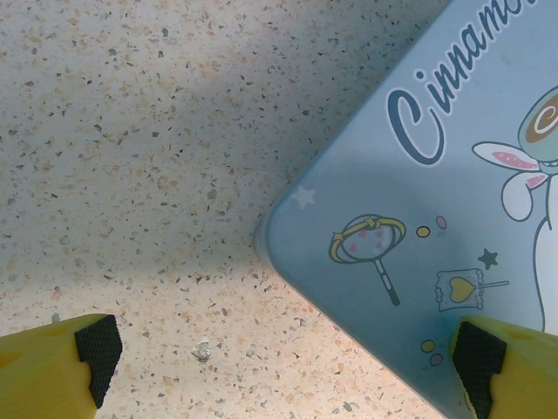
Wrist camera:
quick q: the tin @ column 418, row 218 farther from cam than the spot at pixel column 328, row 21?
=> Nope
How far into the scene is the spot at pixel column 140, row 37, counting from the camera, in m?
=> It's 0.164 meters away.
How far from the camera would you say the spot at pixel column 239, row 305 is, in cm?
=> Close to 15.6 centimeters.
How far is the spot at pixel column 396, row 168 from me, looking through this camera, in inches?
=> 3.7 inches or so.
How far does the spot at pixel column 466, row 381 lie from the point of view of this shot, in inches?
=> 3.5 inches, roughly.
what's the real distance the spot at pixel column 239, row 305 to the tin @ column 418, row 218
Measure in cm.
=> Looks like 9.5 centimeters.
